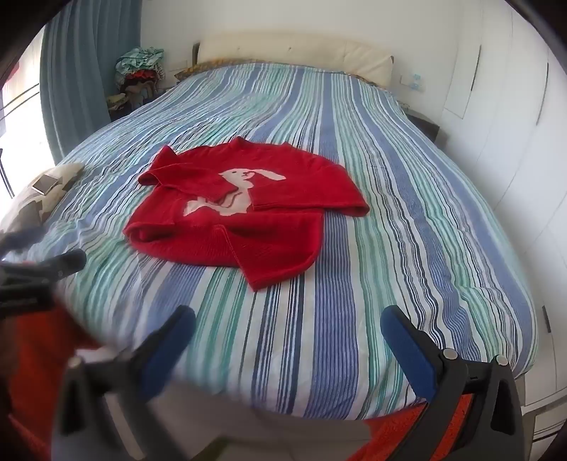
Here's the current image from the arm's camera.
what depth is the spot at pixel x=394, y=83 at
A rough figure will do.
The spot at pixel x=394, y=83 sits about 1.33 meters away.
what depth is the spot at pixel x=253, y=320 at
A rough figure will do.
The spot at pixel x=253, y=320 sits about 0.23 meters away.
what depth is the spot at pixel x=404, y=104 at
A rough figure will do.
The spot at pixel x=404, y=104 sits about 1.44 meters away.
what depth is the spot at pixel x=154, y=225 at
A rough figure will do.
The spot at pixel x=154, y=225 sits about 0.30 meters away.
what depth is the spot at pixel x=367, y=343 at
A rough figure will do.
The spot at pixel x=367, y=343 sits about 0.22 meters away.
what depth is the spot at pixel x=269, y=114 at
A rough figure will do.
The spot at pixel x=269, y=114 sits about 0.81 meters away.
